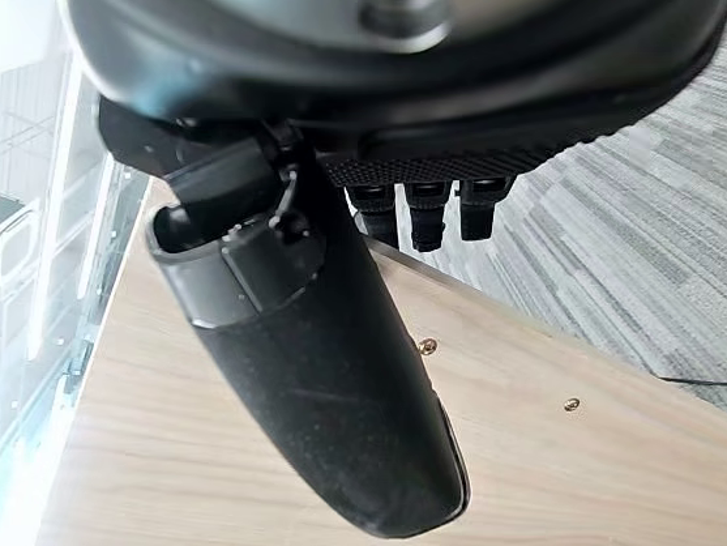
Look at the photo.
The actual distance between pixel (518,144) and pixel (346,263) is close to 3.2 centimetres.
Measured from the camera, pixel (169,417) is 12.6 centimetres away.
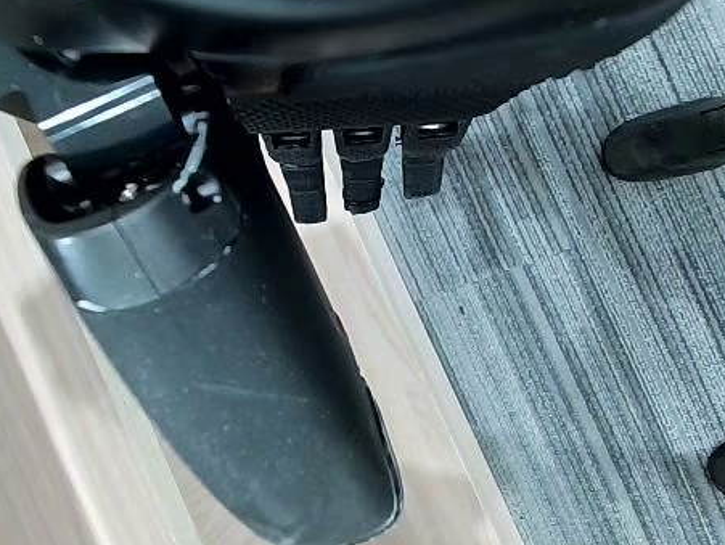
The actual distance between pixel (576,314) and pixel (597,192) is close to 14.8 centimetres.
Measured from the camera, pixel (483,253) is 65.0 centimetres away.
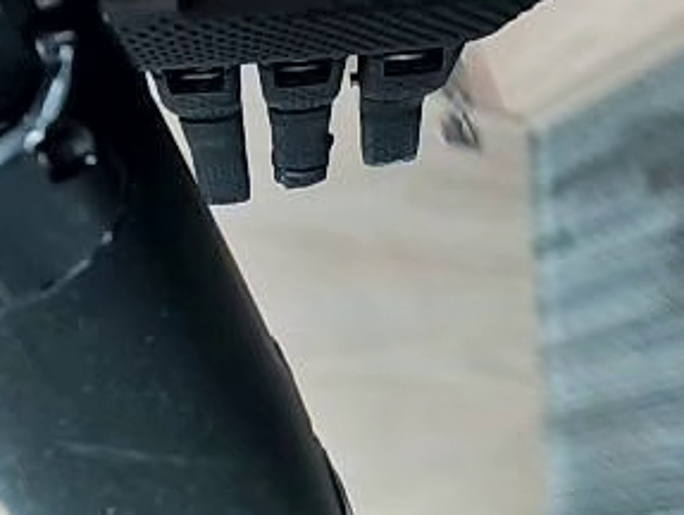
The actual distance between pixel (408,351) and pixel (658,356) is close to 25.3 centimetres.
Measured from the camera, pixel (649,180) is 68.5 centimetres away.
